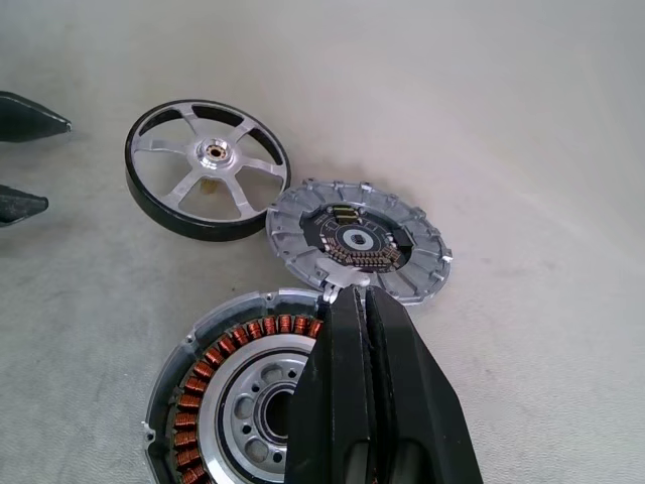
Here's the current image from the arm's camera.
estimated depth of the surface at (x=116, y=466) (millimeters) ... 143
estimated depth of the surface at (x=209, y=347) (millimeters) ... 145
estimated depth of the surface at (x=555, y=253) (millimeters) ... 231
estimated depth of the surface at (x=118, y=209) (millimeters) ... 213
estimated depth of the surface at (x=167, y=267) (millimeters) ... 196
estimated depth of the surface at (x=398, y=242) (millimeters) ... 199
